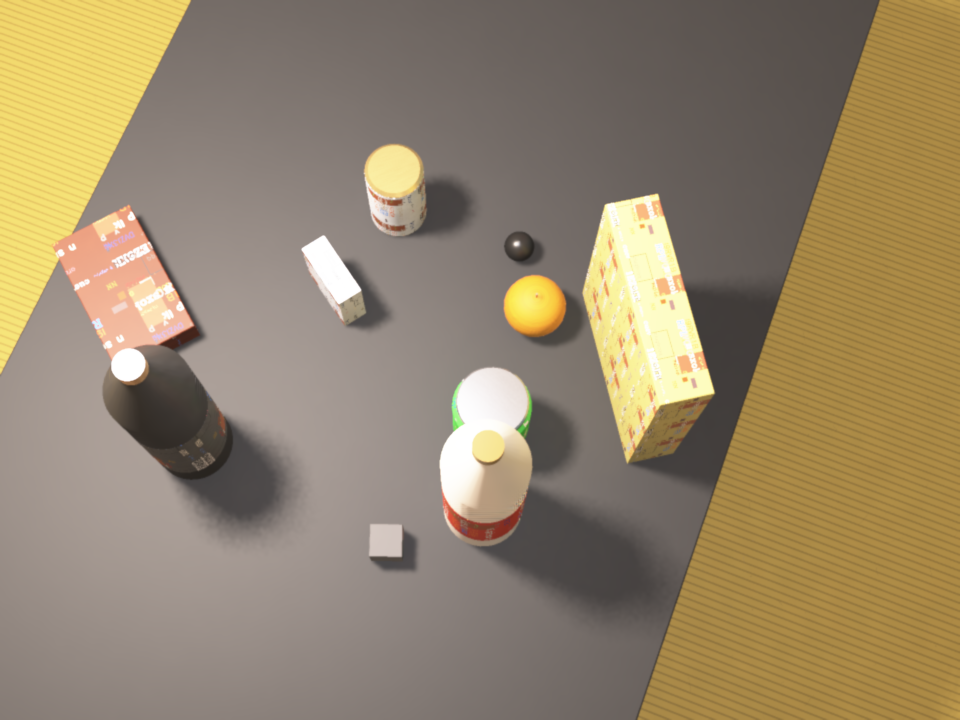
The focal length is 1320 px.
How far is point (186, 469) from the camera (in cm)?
144.3
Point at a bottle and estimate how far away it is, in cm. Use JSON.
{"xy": [485, 481], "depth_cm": 122.6}
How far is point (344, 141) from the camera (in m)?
1.618
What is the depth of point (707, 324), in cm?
155.7
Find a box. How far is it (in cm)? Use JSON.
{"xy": [124, 285], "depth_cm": 152.2}
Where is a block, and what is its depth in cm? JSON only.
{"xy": [386, 542], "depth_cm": 144.3}
